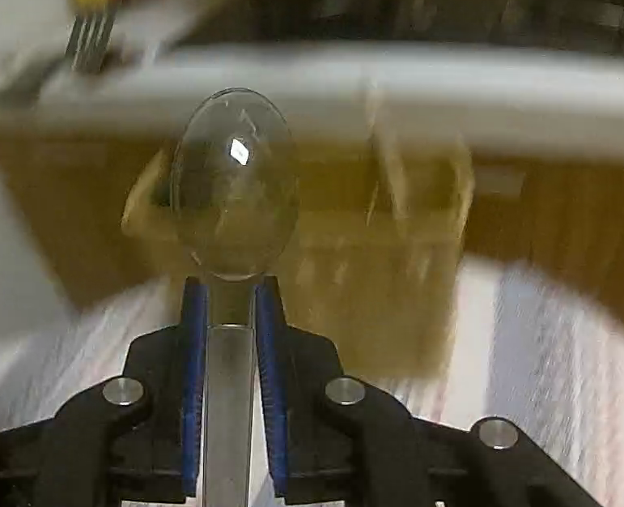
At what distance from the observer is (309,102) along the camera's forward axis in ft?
1.420

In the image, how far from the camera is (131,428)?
7.4 centimetres

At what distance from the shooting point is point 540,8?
20.67 inches

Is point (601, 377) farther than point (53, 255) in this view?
No

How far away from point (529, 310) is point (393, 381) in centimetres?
11.7

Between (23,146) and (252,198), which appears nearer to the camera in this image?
(252,198)

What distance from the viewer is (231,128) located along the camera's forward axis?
0.368ft

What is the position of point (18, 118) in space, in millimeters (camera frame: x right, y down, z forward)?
(-392, -173, 568)

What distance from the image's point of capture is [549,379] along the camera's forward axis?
0.305 meters

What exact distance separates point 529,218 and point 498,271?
0.119 m

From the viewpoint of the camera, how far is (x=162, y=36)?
614 millimetres

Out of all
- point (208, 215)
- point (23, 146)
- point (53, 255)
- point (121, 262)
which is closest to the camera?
point (208, 215)

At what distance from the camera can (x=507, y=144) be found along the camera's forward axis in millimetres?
406

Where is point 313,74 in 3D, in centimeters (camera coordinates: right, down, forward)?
(0.4, -16.6, 44.7)

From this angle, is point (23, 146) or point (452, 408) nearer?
point (452, 408)

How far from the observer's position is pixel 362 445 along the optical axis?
7.6 centimetres

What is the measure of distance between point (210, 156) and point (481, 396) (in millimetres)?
267

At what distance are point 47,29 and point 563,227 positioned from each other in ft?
2.834

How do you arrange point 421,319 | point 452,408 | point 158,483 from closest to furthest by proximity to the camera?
point 158,483 → point 421,319 → point 452,408

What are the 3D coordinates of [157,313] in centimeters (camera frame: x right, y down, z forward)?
(-12.8, 5.2, 40.4)

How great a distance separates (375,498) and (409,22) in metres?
0.527

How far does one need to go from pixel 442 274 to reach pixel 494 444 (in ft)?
0.578

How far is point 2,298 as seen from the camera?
29.70 inches
